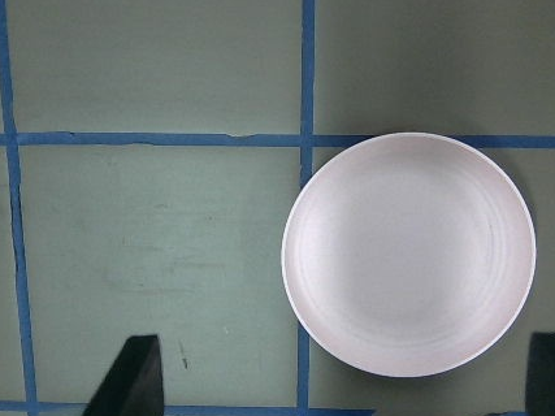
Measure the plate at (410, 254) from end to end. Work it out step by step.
Actual size ≈ 19.8 cm
Opposite edges: (281, 255), (536, 255)
Apparent size = 536 − 281 = 255 px
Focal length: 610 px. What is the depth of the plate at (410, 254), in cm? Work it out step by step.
Distance from the camera = focal length × actual size / apparent size = 610 × 19.8 / 255 = 47.4 cm
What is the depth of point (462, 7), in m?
0.46
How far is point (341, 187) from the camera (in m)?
0.48
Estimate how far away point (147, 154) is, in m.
0.49
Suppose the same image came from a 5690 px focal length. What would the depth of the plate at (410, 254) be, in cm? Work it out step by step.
Distance from the camera = focal length × actual size / apparent size = 5690 × 19.8 / 255 = 441.8 cm
